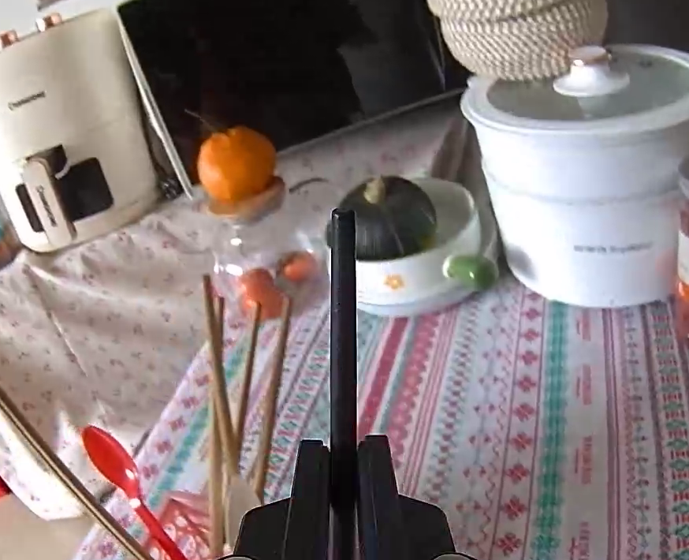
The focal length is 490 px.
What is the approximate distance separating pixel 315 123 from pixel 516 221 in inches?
12.36

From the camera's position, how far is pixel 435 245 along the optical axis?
1.797 ft

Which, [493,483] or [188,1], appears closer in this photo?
[493,483]

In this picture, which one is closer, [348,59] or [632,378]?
[632,378]

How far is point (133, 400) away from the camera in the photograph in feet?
2.649

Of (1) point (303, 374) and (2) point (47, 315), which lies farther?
(2) point (47, 315)

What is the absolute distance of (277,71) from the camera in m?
0.647

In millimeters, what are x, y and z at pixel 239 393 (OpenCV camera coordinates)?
(-100, 108, 530)

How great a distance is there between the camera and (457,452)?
0.409m

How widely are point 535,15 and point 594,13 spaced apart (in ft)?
0.224

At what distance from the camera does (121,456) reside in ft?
0.949

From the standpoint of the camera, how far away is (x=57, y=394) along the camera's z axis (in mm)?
774

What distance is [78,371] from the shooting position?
2.569 ft

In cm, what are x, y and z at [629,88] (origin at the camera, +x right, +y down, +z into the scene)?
(24.2, -16.4, 42.3)

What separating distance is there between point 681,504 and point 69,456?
0.772m

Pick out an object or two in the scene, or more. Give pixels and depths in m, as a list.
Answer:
- orange (235, 165): 0.559 m
- patterned tablecloth (576, 437): 0.385 m
- red spoon (122, 480): 0.292 m
- white pot (592, 177): 0.398 m
- dark squash (395, 224): 0.531 m

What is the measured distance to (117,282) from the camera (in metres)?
0.755

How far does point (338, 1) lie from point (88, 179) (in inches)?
15.49
